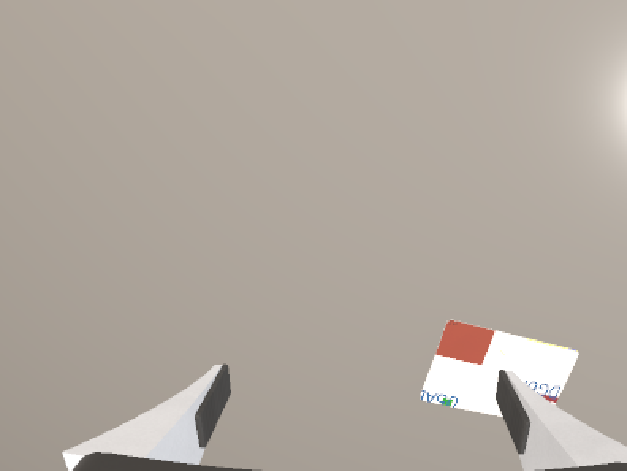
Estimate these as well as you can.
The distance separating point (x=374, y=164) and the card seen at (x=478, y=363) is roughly 13 centimetres.
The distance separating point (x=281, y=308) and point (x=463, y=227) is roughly 11 centimetres.
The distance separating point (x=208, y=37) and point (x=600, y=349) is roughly 28 centimetres.
